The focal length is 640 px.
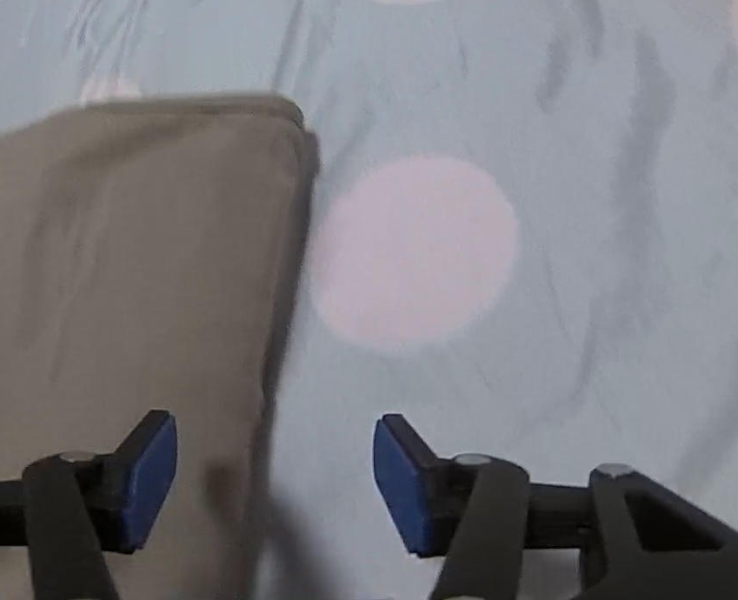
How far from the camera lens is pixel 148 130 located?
9.33 inches

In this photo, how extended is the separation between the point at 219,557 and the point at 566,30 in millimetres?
230

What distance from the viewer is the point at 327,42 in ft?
0.881

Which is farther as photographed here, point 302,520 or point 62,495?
point 302,520

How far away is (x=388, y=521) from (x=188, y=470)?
63 millimetres

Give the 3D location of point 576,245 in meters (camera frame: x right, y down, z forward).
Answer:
(0.068, -0.017, 0.206)

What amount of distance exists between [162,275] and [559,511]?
0.164m

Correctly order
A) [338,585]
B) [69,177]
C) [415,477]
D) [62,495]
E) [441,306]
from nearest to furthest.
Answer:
1. [62,495]
2. [415,477]
3. [338,585]
4. [441,306]
5. [69,177]

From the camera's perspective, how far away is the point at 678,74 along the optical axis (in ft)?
0.715

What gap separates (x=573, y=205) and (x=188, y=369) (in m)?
0.137

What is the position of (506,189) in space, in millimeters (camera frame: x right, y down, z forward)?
(48, -38, 220)

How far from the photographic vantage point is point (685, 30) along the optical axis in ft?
0.734

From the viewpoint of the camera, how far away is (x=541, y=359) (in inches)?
7.73

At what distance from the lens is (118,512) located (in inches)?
3.44

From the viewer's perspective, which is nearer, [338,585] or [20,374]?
[338,585]

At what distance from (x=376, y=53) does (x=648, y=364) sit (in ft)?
0.535

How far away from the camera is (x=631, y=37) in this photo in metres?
0.230

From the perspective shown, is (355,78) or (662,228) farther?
(355,78)

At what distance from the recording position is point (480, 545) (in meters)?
0.075

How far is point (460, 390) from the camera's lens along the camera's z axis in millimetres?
200

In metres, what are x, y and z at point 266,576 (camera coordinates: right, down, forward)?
(-0.030, 0.088, 0.193)

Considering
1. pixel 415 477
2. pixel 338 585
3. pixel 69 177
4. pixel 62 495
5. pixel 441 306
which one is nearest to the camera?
pixel 62 495

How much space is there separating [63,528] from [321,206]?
0.179 m
